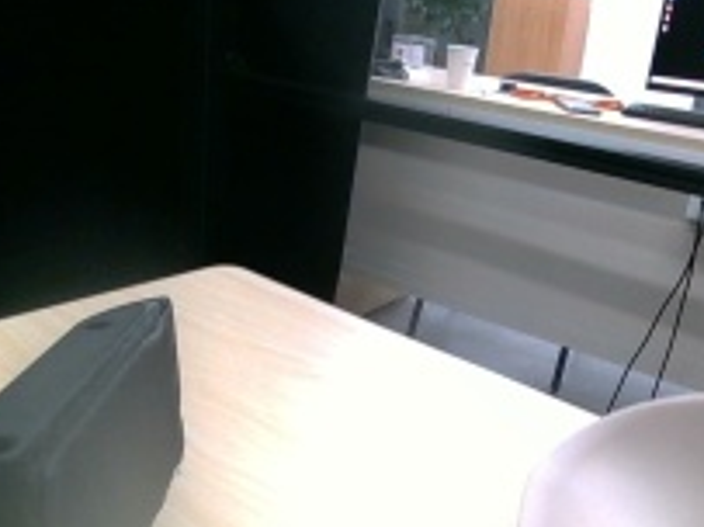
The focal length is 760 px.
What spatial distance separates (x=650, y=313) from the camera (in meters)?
1.462

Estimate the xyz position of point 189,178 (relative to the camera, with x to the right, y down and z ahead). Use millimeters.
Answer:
(-337, -176, 1608)

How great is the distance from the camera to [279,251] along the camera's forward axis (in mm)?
1582

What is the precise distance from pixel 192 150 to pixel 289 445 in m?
1.195

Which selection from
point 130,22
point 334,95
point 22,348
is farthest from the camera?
point 130,22

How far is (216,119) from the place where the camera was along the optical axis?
1560 mm

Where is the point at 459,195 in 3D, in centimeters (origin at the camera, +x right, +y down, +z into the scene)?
(24.4, -15.1, 169.1)

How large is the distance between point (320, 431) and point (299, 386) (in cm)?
6.1

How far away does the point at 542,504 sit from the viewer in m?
0.217

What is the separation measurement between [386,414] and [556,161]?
74.8cm

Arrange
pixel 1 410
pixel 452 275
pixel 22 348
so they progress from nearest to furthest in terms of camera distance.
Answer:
pixel 1 410
pixel 22 348
pixel 452 275

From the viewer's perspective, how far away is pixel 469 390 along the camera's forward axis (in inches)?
22.08

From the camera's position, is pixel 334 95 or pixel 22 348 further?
pixel 334 95

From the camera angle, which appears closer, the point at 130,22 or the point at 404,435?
the point at 404,435

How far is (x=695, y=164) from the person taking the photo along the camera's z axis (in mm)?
1056

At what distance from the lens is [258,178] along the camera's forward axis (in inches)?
61.90

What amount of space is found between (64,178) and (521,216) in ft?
3.062

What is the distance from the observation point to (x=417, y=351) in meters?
0.618

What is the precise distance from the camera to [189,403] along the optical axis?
1.698 feet

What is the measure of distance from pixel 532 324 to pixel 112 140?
963 millimetres

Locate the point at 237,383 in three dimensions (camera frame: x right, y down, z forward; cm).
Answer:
(-8.1, 8.7, 54.9)

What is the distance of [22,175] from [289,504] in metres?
1.223

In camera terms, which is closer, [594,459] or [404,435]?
[594,459]
